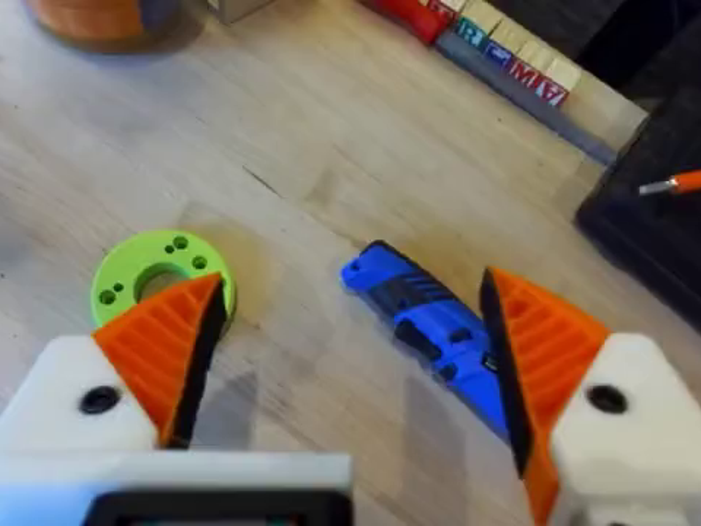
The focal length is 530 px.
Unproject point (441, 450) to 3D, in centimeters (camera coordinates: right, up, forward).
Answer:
(6.2, -12.8, 36.8)

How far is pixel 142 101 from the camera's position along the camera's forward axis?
16.32 inches

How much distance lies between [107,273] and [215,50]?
0.219 meters

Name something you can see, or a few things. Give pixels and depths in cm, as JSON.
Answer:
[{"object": "utility knife", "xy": [431, 329], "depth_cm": 35.7}]

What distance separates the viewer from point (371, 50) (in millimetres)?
486

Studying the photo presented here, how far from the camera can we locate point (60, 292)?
13.74 inches

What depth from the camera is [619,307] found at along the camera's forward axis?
0.444 metres

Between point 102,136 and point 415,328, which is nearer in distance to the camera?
point 415,328

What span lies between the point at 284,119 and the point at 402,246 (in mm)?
143

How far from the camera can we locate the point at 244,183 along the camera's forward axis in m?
0.408

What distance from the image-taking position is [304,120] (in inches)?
17.36

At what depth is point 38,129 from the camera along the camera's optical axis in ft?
1.268

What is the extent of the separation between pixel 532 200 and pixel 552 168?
1.71 inches

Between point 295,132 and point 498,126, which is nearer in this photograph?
point 295,132

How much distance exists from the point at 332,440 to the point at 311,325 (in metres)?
0.079

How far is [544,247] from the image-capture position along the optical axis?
1.470 feet

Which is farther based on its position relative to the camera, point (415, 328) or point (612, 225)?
point (612, 225)

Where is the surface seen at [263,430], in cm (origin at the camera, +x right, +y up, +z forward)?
(-5.6, -10.9, 34.7)
